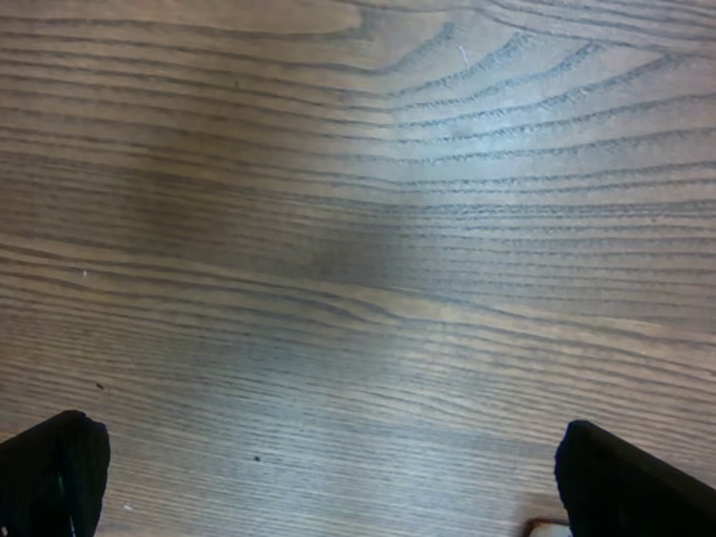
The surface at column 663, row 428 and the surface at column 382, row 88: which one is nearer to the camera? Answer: the surface at column 382, row 88
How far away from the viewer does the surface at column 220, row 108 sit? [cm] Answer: 21.4 centimetres
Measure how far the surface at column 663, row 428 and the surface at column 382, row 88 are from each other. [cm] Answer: 22.3 centimetres
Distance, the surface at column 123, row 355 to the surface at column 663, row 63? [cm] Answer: 28.6 centimetres
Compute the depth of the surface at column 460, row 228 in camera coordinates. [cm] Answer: 23.0 centimetres
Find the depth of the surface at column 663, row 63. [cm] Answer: 21.5 centimetres
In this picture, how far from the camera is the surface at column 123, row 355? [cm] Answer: 24.2 centimetres
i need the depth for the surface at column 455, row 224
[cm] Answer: 23.0 centimetres
